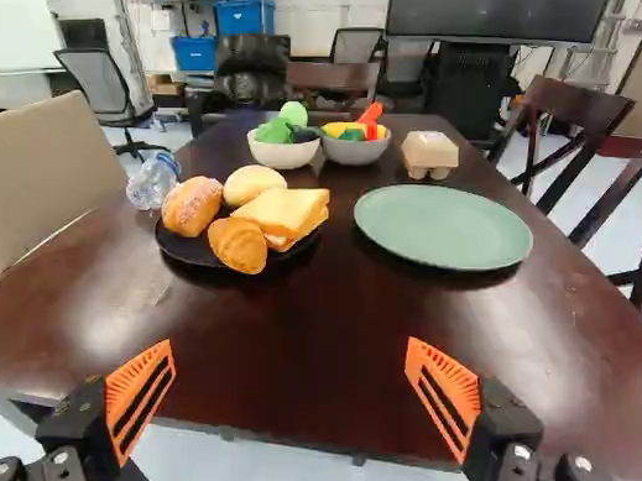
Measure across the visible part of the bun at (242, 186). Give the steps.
True span ≈ 10.1 cm
Opposite edges: (223, 194), (277, 172)
Span in pixels = √((277 − 223)² + (194 − 172)²) = 58 px
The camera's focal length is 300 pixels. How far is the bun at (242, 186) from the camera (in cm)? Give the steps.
Depth = focal length × true span ÷ span in pixels = 300 × 10.1 ÷ 58 = 52.2 cm
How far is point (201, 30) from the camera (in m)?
3.20
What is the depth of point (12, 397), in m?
0.26
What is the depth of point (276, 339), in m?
0.30
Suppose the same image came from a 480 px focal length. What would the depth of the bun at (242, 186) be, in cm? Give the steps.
Depth = focal length × true span ÷ span in pixels = 480 × 10.1 ÷ 58 = 83.6 cm
